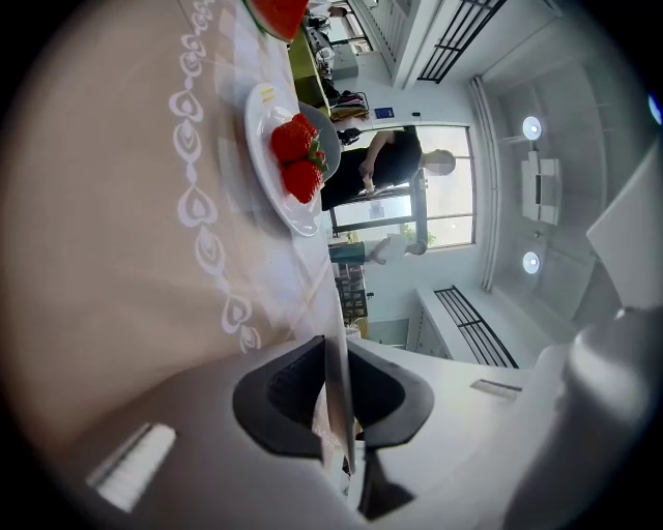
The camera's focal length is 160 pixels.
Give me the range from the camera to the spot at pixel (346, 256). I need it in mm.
1933 mm

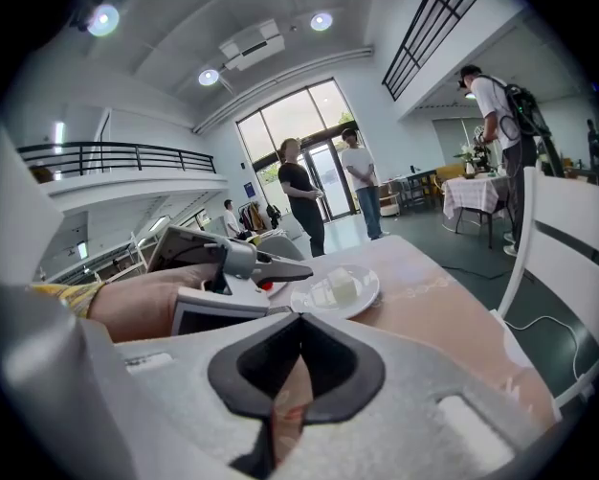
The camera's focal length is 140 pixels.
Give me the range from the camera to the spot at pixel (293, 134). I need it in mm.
3628 mm

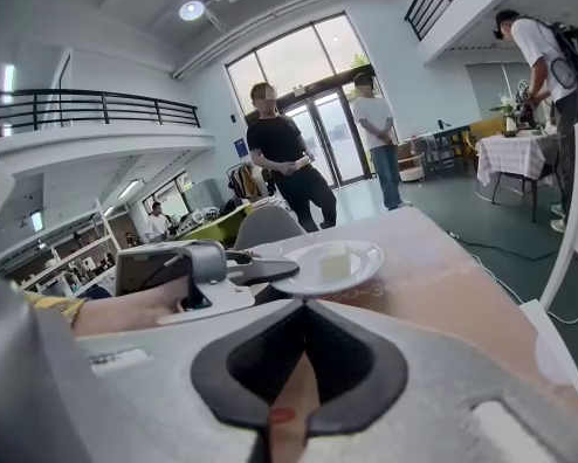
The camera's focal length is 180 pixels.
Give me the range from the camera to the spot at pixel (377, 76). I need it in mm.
2652 mm

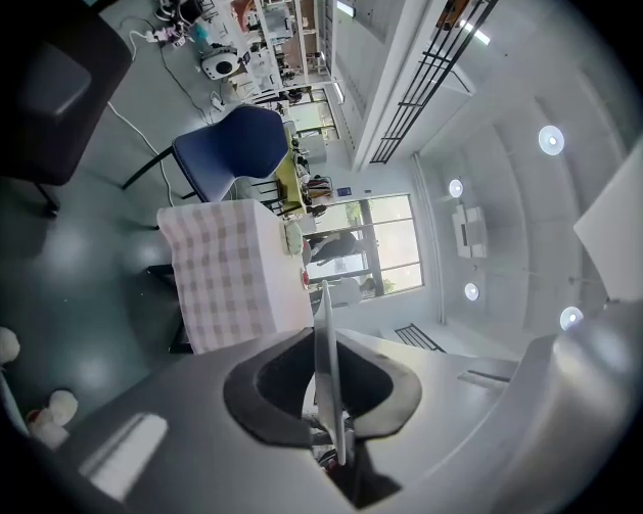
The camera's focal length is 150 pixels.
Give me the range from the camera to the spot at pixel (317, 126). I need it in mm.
4329 mm

